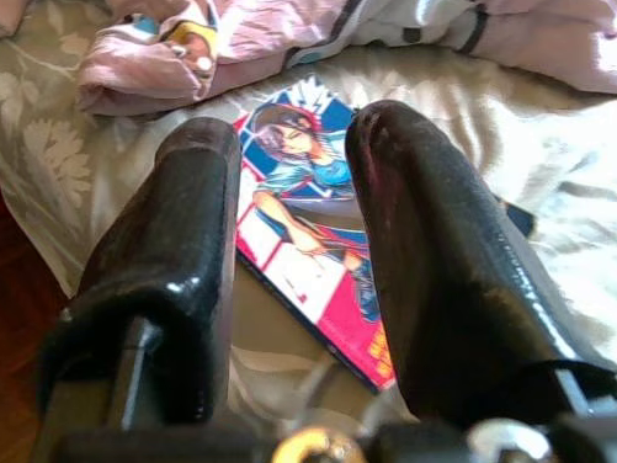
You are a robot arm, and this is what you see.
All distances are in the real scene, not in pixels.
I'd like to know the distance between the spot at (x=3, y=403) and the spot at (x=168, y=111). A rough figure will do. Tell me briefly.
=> About 22 inches.
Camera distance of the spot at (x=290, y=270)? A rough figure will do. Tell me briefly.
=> Around 12 inches.
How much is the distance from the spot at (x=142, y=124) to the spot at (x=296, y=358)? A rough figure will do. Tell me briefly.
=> I get 9 inches.
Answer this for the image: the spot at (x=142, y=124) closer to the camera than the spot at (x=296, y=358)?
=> No.
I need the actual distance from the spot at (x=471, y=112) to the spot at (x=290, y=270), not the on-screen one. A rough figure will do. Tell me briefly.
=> It comes to 9 inches.
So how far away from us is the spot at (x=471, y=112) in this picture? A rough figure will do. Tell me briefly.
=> Looks like 16 inches.
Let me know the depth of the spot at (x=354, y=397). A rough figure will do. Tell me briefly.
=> Its depth is about 11 inches.
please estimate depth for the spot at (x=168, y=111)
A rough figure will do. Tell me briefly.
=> The spot at (x=168, y=111) sits about 16 inches away.
